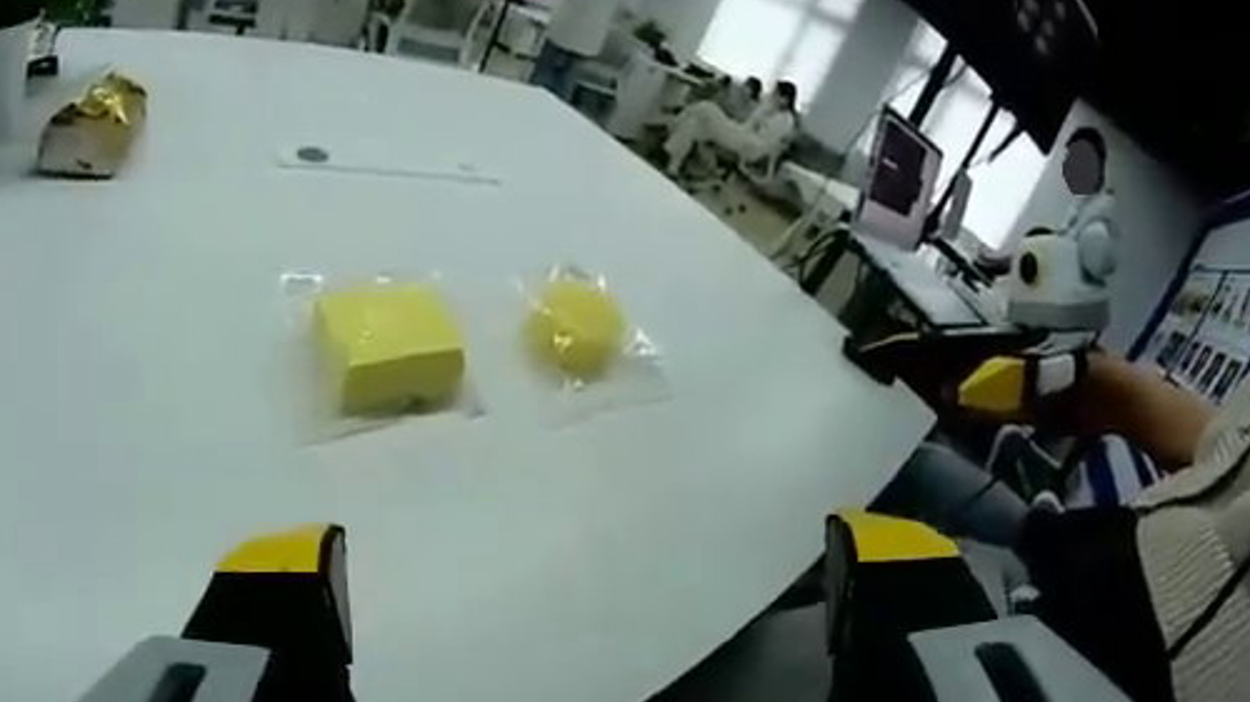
- width of the rounder yellow silicone block at (578, 323) in scene: 79 millimeters
- 3D distance between the rounder yellow silicone block at (578, 323) and the square yellow silicone block at (388, 348): 163 millimeters
- farther one between the square yellow silicone block at (388, 348) and the rounder yellow silicone block at (578, 323): the rounder yellow silicone block
